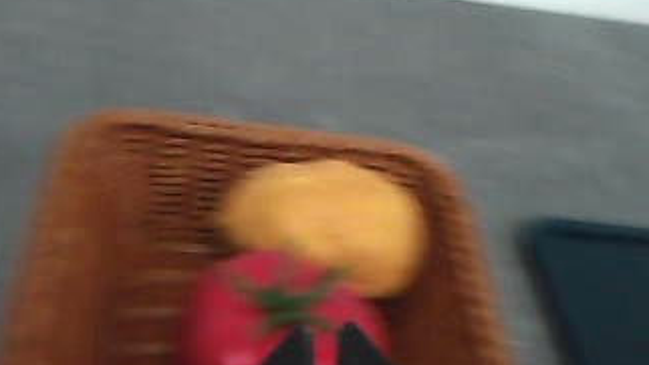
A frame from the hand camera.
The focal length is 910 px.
The answer for where the tomato near (254, 297) is vertically in the image relative to the orange-yellow fruit near (335, 212) is down.
Sideways direction for the tomato near (254, 297) to reach alignment with the gripper, in image terms: right.
